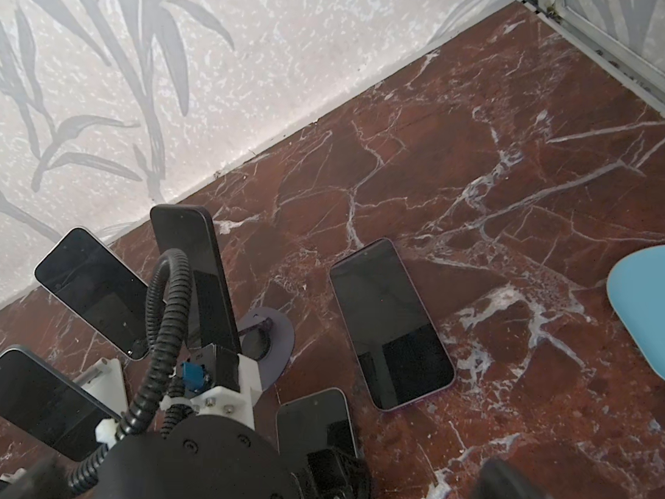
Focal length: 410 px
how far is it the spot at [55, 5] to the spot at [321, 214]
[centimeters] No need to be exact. 39
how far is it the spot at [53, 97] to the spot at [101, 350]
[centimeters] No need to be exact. 33
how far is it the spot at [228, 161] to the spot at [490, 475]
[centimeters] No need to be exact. 61
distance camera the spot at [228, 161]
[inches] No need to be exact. 25
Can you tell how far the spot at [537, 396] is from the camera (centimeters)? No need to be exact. 32
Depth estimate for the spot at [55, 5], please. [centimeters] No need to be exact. 43
